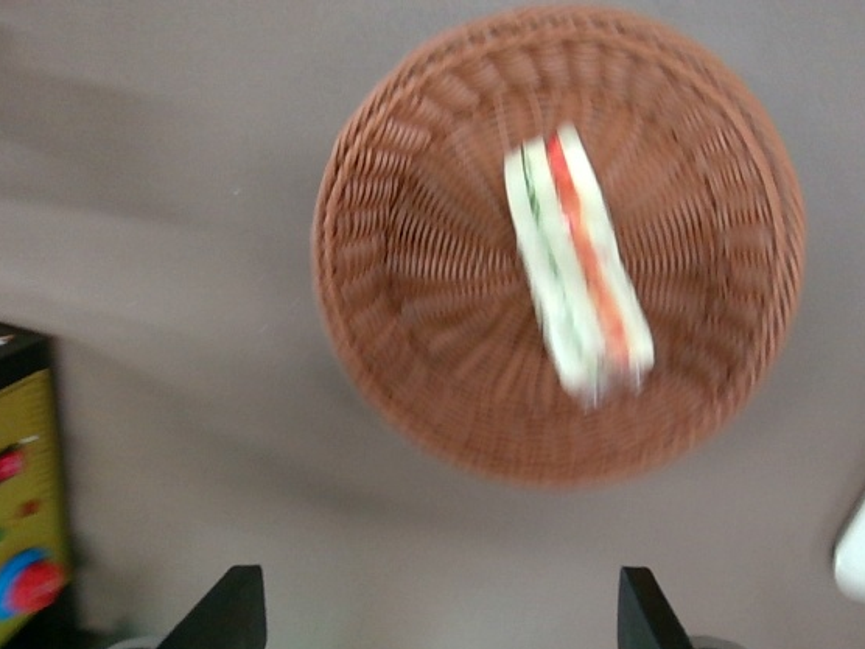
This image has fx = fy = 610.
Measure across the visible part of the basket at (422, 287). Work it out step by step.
Actual size ≈ 29.0 cm
Edge pixels: (313, 246), (803, 246)
Size in pixels = 803 - 313 = 490 px
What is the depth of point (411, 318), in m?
0.429
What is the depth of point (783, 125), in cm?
36.5
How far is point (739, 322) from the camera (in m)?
0.382
